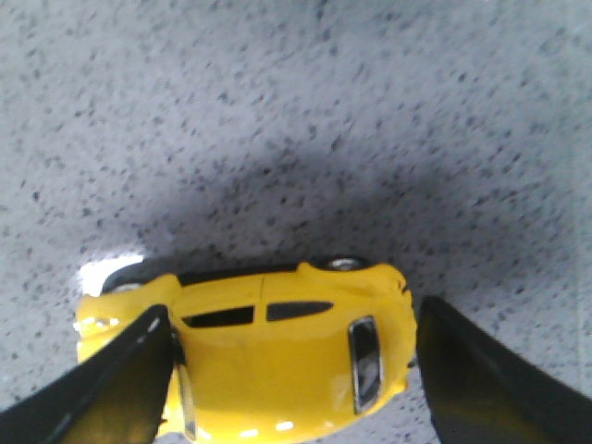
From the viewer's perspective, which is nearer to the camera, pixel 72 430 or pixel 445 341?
pixel 72 430

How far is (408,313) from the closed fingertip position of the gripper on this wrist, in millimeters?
28

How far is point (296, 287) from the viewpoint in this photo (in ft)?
0.399

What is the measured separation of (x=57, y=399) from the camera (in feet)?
0.242

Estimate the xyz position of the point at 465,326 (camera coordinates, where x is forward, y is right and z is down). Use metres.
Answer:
(0.097, 0.037, 0.024)

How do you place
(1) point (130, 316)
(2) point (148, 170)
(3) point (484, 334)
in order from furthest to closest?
(2) point (148, 170), (1) point (130, 316), (3) point (484, 334)

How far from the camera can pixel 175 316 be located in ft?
0.369

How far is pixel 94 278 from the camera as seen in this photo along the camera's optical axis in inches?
5.99

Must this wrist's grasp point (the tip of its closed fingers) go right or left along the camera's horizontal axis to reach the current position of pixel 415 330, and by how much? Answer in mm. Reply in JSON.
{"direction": "right", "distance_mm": 30}

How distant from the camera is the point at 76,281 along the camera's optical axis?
152 mm

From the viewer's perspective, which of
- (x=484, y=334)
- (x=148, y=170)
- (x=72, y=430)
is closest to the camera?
(x=72, y=430)

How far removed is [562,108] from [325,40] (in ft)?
0.261

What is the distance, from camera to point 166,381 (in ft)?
0.346

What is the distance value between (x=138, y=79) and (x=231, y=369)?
9.2 centimetres

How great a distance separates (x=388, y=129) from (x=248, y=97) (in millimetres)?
46

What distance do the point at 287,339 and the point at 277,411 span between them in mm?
16

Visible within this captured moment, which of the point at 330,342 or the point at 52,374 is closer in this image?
the point at 330,342

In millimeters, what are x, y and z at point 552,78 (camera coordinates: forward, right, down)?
(146, 83, -42)

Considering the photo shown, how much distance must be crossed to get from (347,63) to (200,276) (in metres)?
0.084

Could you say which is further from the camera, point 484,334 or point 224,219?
point 224,219

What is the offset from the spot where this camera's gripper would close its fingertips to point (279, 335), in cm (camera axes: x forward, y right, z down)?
(-0.8, -0.6, -0.2)

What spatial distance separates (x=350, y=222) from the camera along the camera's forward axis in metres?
0.152

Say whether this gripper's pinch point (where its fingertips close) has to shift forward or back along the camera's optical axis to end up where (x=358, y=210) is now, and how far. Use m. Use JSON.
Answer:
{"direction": "forward", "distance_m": 0.035}

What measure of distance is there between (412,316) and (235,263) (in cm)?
6.1

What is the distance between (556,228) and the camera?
154 millimetres

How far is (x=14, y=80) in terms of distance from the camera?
0.465 ft

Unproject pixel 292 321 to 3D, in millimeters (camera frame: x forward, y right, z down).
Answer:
(112, 0, 27)
